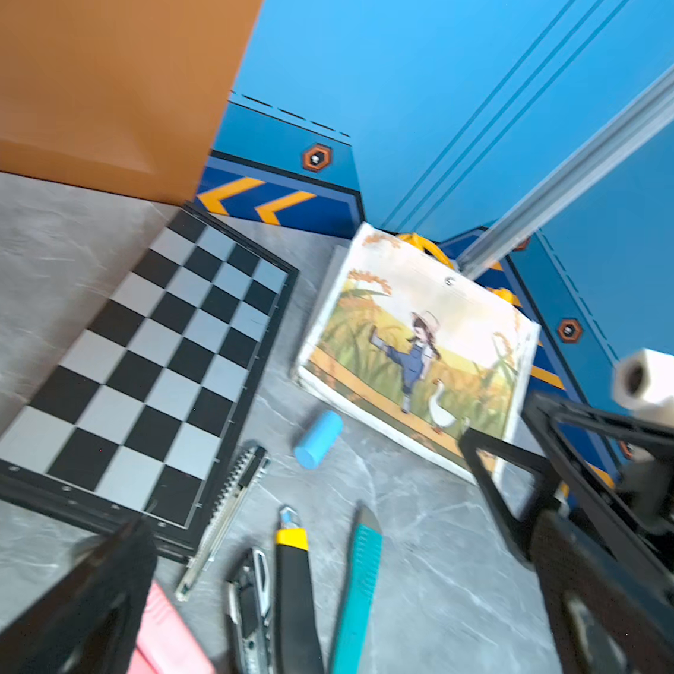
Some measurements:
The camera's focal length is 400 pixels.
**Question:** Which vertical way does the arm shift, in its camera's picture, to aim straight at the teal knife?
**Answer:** Down.

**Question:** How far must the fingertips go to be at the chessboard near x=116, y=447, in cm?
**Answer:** 28.5 cm.

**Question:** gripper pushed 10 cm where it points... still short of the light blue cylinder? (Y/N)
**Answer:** Y.

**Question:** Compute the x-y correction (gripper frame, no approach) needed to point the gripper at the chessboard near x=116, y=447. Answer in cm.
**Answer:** Left by 18.1 cm, down by 14.0 cm.

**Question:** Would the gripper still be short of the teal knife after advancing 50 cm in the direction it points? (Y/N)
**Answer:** N.

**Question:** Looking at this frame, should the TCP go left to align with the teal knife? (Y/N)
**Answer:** N.

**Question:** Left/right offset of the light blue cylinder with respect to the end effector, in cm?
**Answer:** Left by 4.1 cm.

